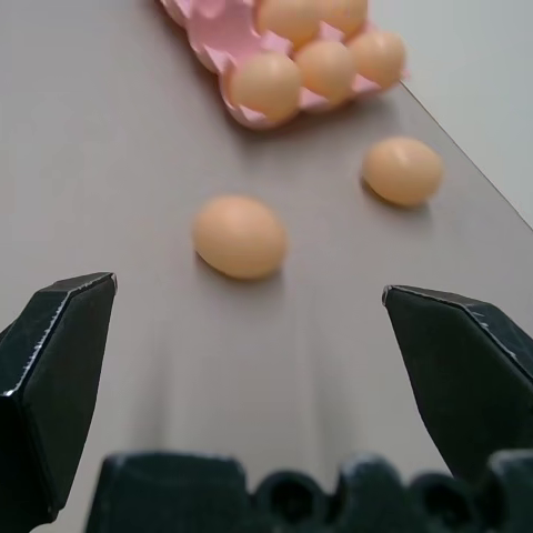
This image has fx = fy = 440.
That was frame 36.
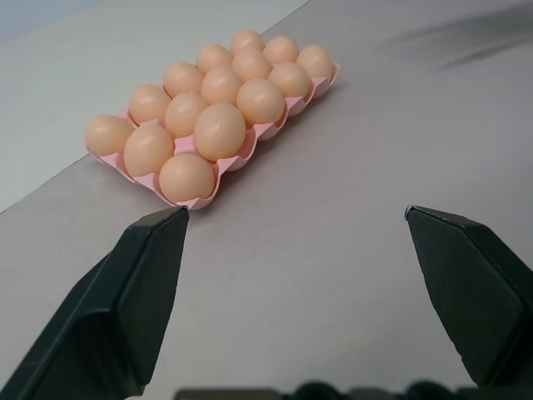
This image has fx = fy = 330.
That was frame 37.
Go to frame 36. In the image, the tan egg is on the right.
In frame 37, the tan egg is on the left.
